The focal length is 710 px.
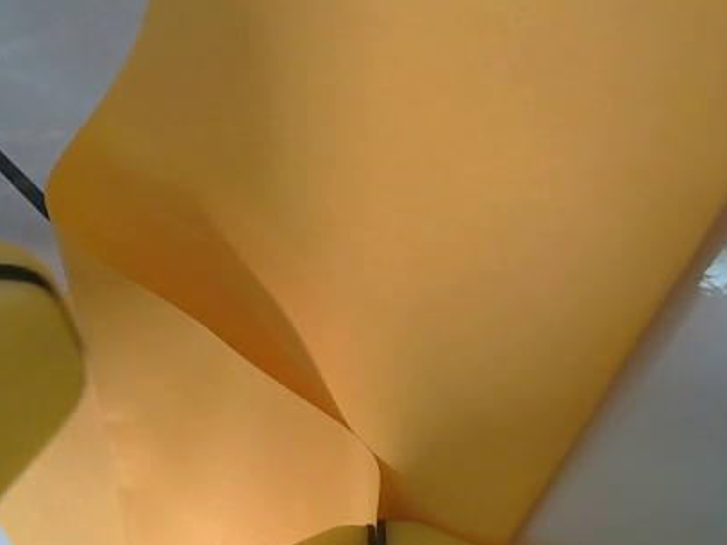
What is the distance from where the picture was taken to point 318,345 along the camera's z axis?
0.10 m

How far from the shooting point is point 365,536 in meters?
0.08

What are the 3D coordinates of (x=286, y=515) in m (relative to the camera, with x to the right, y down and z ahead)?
(-0.011, 0.036, 0.104)

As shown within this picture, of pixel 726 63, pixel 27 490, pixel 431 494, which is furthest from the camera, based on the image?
pixel 27 490

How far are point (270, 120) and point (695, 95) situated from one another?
5.8 centimetres

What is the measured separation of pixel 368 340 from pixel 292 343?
0.044 feet

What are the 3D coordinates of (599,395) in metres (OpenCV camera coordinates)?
(0.026, 0.014, 0.077)

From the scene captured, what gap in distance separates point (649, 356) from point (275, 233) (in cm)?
5.4

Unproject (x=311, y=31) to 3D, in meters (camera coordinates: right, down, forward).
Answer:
(-0.007, -0.033, 0.099)

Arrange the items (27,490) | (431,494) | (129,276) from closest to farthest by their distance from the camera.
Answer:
(431,494), (129,276), (27,490)

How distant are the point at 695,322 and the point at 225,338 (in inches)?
2.66

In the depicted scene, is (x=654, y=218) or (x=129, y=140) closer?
(x=654, y=218)

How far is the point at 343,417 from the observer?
3.83 inches

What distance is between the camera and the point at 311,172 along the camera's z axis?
100mm

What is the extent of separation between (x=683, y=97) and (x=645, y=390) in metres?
0.03

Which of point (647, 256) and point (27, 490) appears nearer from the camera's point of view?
point (647, 256)

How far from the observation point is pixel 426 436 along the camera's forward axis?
0.09m

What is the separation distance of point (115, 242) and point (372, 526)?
0.226 ft

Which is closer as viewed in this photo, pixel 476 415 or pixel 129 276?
pixel 476 415

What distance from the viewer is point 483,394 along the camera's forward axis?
0.09 metres

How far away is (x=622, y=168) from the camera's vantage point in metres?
0.07

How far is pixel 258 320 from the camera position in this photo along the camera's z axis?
0.348 ft

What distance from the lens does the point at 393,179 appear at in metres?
0.09
